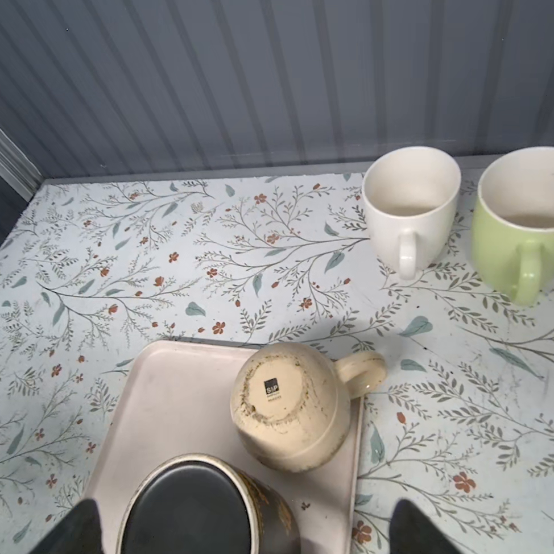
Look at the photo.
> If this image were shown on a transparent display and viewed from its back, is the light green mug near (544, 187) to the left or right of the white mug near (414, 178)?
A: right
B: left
B
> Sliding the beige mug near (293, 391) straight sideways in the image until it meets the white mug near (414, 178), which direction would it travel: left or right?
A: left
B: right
B
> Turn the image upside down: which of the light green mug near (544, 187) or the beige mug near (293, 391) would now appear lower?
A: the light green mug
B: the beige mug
A
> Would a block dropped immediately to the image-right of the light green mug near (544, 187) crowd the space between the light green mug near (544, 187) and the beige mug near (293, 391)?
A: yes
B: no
B
